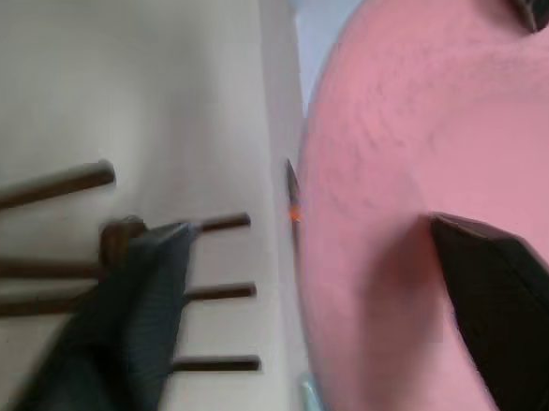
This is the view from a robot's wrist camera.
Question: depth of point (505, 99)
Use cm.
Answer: The camera is separated from point (505, 99) by 13.1 cm.

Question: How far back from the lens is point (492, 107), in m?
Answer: The range from the camera to point (492, 107) is 0.129 m.

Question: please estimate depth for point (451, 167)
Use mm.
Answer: Relative to the camera, point (451, 167) sits at a depth of 119 mm.

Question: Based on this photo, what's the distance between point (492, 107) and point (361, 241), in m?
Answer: Going straight from point (492, 107) to point (361, 241) covers 0.076 m.

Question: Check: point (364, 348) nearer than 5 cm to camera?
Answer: No

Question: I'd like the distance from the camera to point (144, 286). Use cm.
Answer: Looking through the camera, point (144, 286) is about 6.8 cm away.

